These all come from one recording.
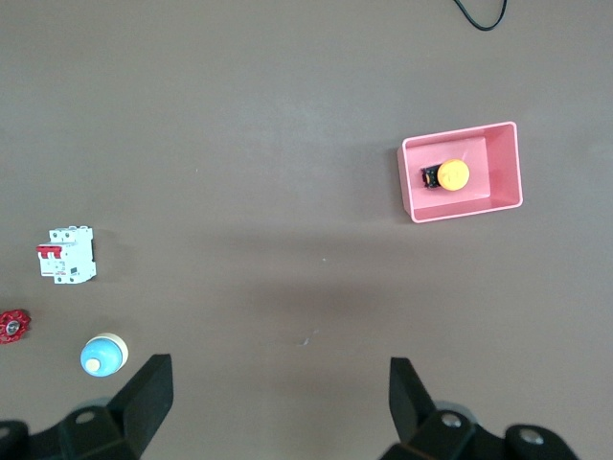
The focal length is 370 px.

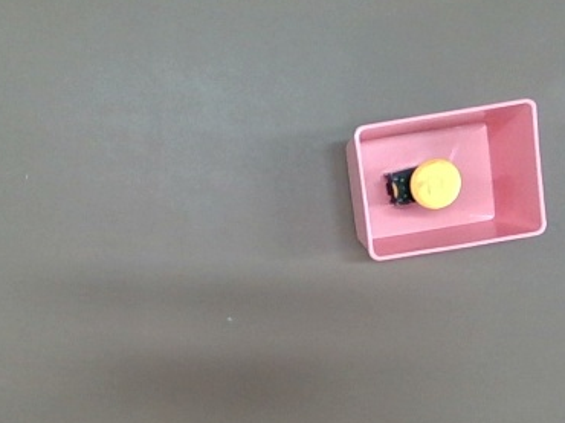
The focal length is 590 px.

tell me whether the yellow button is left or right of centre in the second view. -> right
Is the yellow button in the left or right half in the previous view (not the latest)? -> right
